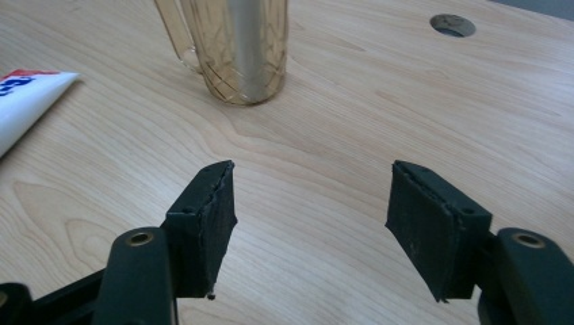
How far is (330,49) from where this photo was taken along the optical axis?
0.978 ft

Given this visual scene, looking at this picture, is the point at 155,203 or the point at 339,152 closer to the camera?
the point at 155,203

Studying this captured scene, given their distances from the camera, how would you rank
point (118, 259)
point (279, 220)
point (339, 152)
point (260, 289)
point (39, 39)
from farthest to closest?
point (39, 39) → point (339, 152) → point (279, 220) → point (260, 289) → point (118, 259)

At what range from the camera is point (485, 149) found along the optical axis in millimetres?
222

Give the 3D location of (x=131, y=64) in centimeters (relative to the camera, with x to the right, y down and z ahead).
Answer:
(-14.9, -9.6, 28.3)

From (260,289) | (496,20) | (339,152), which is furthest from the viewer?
(496,20)

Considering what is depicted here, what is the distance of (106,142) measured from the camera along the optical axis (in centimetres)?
22.4

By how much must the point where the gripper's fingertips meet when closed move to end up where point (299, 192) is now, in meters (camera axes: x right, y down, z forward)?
(0.001, 0.012, 0.087)

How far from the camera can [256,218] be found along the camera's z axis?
0.19 meters

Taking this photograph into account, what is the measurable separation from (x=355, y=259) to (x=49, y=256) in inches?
7.13

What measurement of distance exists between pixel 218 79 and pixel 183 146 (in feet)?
0.20

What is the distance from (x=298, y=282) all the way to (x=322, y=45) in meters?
0.23

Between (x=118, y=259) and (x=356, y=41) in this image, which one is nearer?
(x=118, y=259)

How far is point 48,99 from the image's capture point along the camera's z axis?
23.7cm

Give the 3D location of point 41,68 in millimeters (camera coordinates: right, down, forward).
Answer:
(-233, -91, 278)

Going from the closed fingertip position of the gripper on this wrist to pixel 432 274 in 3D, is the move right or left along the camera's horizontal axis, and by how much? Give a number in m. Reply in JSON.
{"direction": "right", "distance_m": 0.031}

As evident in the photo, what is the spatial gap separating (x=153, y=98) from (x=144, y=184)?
0.294ft

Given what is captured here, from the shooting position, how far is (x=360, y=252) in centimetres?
17.5

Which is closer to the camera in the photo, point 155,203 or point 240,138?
point 155,203

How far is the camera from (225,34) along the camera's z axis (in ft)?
0.64

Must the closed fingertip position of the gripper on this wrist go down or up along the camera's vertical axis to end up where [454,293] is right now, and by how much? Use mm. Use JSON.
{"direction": "down", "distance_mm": 25}

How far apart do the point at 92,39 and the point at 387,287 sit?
1.175 feet

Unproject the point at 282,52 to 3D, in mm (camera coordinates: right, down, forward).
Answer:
(-3, -86, 228)

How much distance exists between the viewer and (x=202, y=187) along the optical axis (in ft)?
0.27

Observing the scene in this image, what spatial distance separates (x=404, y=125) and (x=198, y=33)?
0.557 feet

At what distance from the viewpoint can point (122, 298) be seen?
5.1 cm

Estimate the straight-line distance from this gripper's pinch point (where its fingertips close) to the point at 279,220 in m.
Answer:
0.08
